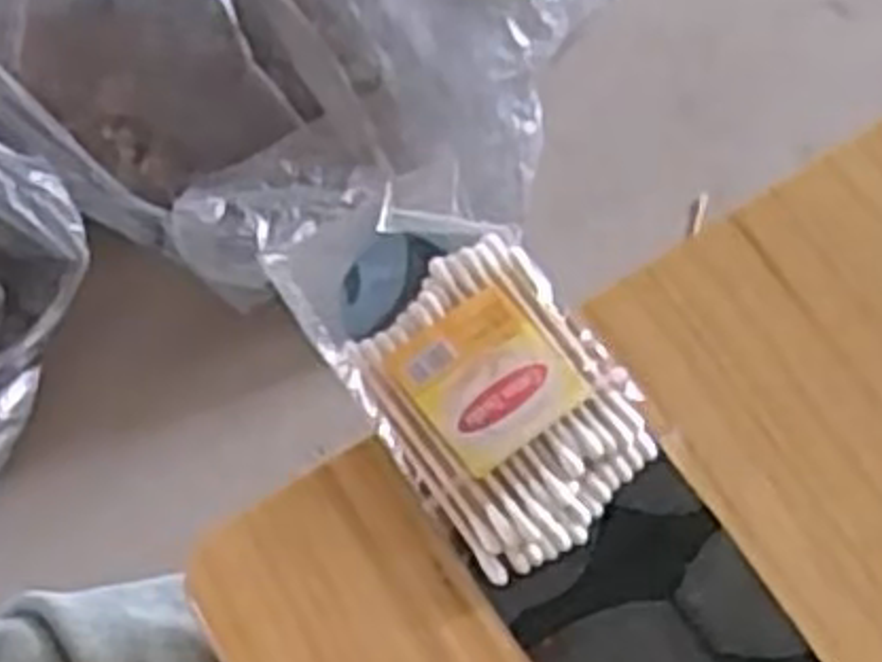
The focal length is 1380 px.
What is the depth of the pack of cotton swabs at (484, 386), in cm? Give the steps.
Edges: (325, 214), (588, 542)
True size ≈ 11.6 cm
Apparent size = sqrt((588 - 325)^2 + (542 - 214)^2) = 420 px
Depth = focal length * true size / apparent size = 1380 * 11.6 / 420 = 38.1 cm
